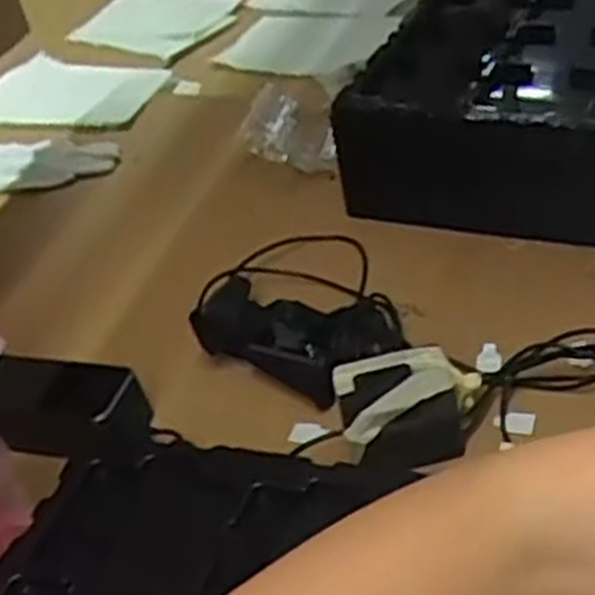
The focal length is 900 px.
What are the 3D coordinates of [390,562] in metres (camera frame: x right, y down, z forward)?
(0.036, 0.103, 0.338)

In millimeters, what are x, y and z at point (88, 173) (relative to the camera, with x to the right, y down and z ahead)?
(-209, -124, 972)

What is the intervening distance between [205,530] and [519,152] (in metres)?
0.414

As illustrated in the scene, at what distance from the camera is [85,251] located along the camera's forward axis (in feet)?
3.225

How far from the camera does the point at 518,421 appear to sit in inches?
23.98

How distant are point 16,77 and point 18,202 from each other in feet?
0.697

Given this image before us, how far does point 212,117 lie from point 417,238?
274 millimetres

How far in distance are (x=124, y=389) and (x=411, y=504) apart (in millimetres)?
355

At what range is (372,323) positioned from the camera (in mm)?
693

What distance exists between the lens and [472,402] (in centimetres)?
62.0

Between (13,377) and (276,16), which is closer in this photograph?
(13,377)

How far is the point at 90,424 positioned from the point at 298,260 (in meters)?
0.241

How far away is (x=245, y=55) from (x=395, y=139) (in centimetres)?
48.0

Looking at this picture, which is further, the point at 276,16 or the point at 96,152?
the point at 276,16

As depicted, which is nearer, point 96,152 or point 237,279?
point 237,279

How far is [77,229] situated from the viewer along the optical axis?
3.206ft

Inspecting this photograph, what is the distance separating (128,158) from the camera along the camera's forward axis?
982 millimetres

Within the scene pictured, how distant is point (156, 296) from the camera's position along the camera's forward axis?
3.245ft

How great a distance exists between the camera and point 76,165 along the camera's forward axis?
3.189 ft

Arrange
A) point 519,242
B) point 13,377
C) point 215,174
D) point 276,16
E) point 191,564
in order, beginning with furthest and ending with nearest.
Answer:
point 276,16
point 215,174
point 519,242
point 13,377
point 191,564

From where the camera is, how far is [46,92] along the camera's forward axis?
1.110 meters

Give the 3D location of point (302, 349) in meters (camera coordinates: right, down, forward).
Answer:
(0.005, 0.039, 0.660)

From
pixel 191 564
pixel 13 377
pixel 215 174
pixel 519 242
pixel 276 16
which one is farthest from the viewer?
pixel 276 16
